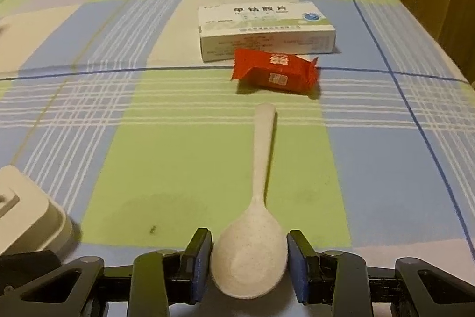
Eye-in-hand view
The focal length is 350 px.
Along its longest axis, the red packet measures 6.6 cm.
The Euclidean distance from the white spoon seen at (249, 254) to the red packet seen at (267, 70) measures 16.0 cm.
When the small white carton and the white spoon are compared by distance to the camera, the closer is the white spoon.
